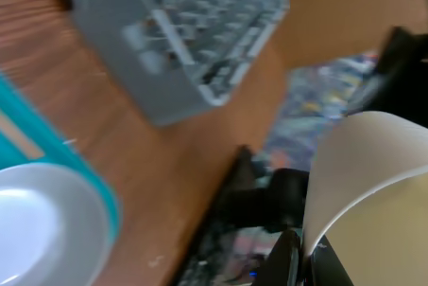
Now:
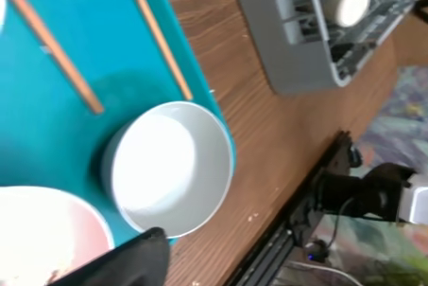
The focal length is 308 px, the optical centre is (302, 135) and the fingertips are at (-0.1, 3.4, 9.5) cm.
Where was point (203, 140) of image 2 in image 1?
[65, 198]
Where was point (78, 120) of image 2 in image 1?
out of view
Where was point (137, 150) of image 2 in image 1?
out of view
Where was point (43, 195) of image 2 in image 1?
out of view
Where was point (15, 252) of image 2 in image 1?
out of view
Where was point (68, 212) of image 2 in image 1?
out of view
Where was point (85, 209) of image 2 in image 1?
out of view
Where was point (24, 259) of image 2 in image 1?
out of view
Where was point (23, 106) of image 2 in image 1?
out of view
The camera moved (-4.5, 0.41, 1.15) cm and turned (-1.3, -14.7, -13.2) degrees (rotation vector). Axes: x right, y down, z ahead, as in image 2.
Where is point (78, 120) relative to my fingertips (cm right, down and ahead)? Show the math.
Match in image 1: out of view, so can't triangulate
Depth ≈ 24.6 cm
Right of the camera ≈ -18.1 cm
Down from the camera ≈ -1.2 cm
Offset = (right, down, depth) − fingertips = (-18.1, -1.2, 24.6) − (-0.1, 3.4, 9.5) = (-18.0, -4.6, 15.1) cm
Between the fingers? no
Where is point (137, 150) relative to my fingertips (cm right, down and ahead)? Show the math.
Match in image 1: out of view, so can't triangulate
Depth ≈ 28.2 cm
Right of the camera ≈ -15.3 cm
Down from the camera ≈ 1.3 cm
Offset = (right, down, depth) − fingertips = (-15.3, 1.3, 28.2) − (-0.1, 3.4, 9.5) = (-15.2, -2.1, 18.7) cm
Between the fingers? no
